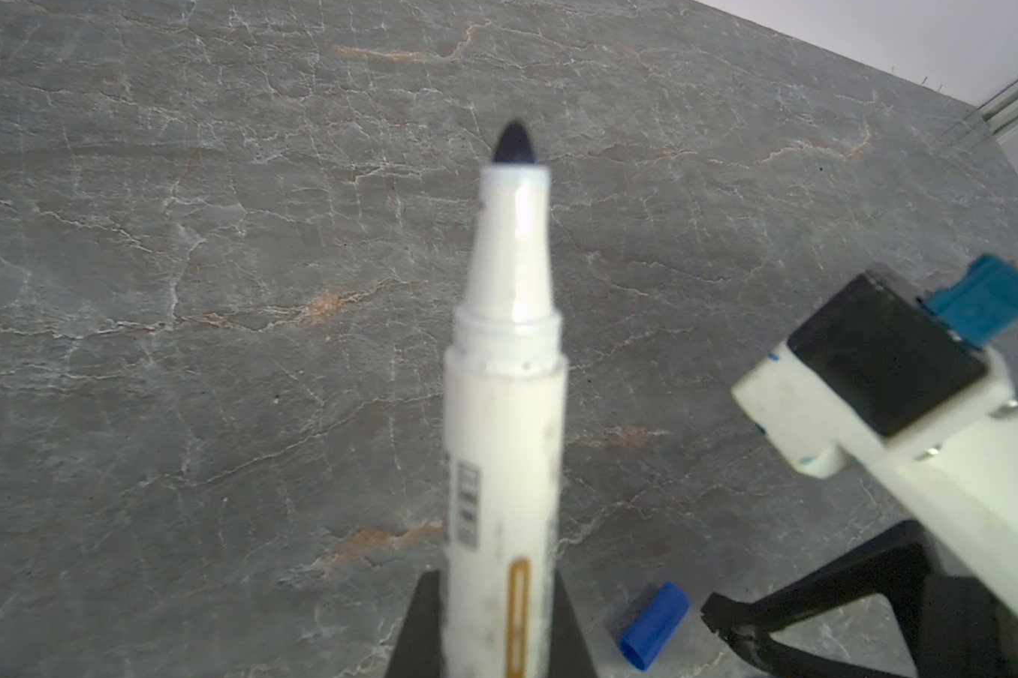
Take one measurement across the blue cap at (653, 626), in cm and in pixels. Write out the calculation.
Real size ≈ 3.7 cm
Edges: (629, 661), (681, 589)
Apparent size = √((681 - 629)² + (661 - 589)²) = 89 px
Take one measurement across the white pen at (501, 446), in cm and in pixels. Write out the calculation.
Real size ≈ 1.2 cm
Edges: (445, 446), (561, 448)
Apparent size = √((561 - 445)² + (448 - 446)²) = 116 px
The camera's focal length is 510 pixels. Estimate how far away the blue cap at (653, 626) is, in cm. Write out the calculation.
Depth = focal length × real size / apparent size = 510 × 3.7 / 89 = 21.2 cm
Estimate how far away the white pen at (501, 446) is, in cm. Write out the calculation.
Depth = focal length × real size / apparent size = 510 × 1.2 / 116 = 5.3 cm
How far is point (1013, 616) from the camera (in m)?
0.119
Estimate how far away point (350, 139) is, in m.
0.286
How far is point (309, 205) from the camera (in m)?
0.260
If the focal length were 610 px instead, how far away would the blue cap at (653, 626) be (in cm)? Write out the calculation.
Depth = focal length × real size / apparent size = 610 × 3.7 / 89 = 25.4 cm
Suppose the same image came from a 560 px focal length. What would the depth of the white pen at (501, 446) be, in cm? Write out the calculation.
Depth = focal length × real size / apparent size = 560 × 1.2 / 116 = 5.8 cm
